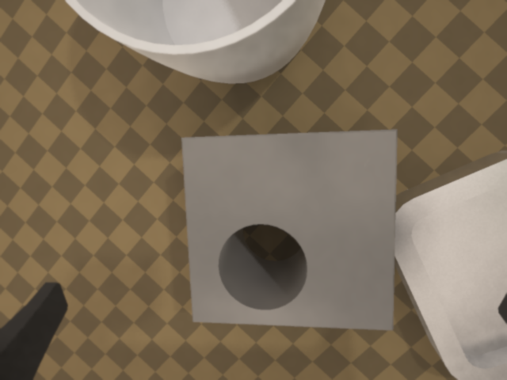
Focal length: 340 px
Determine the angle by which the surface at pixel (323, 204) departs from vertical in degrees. about 90°
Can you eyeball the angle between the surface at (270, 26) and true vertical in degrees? about 1°
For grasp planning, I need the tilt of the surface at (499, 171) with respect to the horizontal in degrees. about 0°
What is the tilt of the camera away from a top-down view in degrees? about 11°
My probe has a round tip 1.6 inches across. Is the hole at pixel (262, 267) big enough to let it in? no
